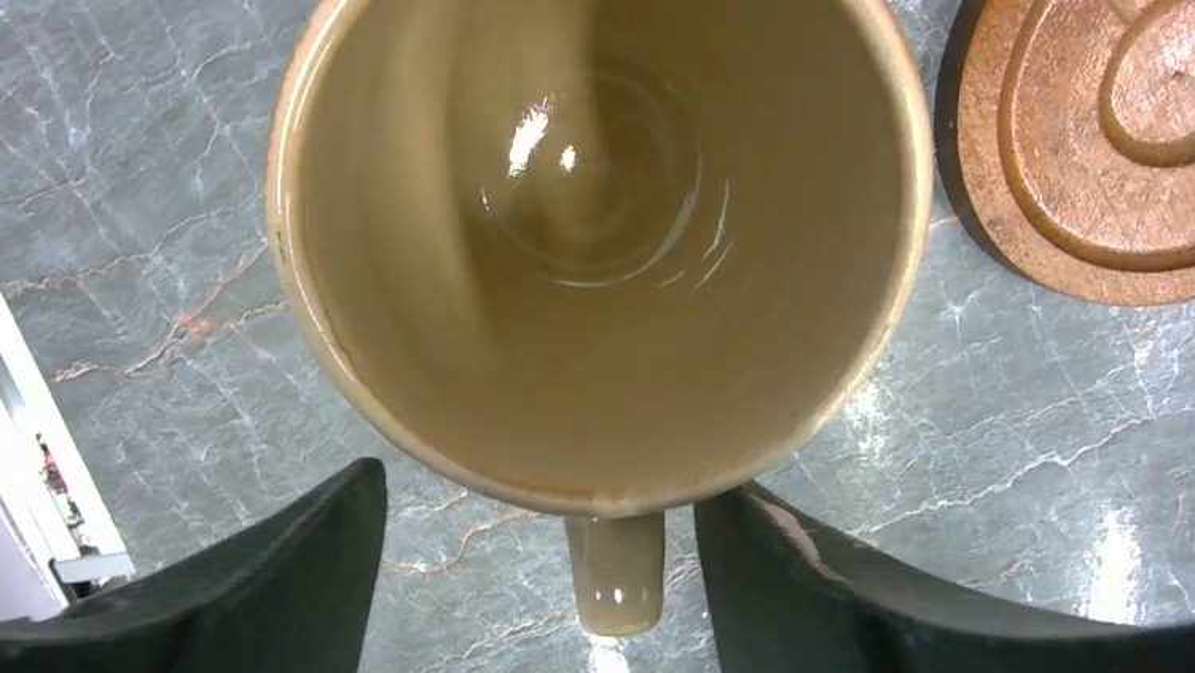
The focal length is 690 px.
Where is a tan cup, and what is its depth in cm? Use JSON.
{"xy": [598, 232], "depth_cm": 17.2}
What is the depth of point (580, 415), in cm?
11.7
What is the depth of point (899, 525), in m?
0.215
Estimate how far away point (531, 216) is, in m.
0.171
